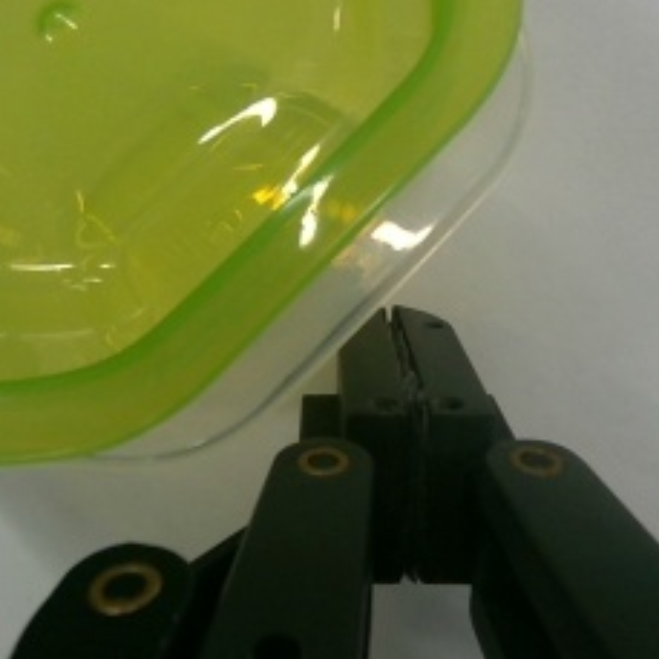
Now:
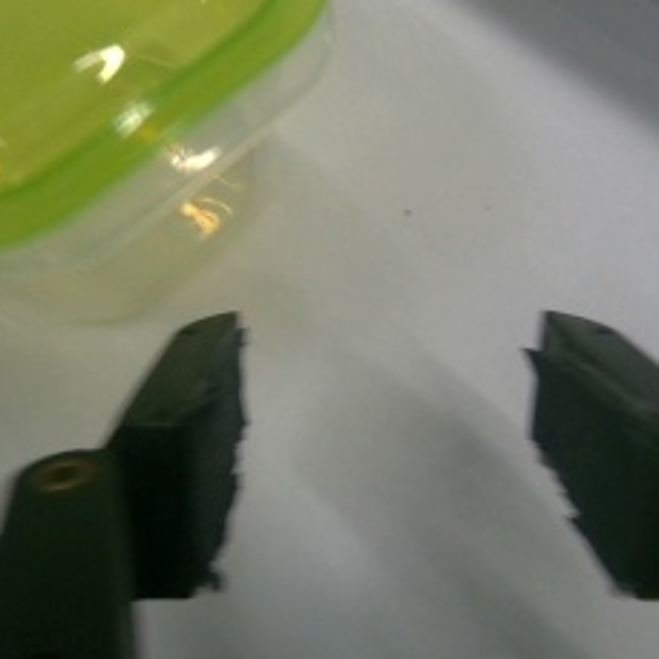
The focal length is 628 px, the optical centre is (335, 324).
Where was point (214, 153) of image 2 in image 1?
moved
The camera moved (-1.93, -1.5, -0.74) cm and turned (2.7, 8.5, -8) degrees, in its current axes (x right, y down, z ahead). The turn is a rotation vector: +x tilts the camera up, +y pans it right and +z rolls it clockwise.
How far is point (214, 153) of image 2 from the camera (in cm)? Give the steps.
Same point in image 1: it moved, so can't triangulate
Depth ≈ 15.1 cm
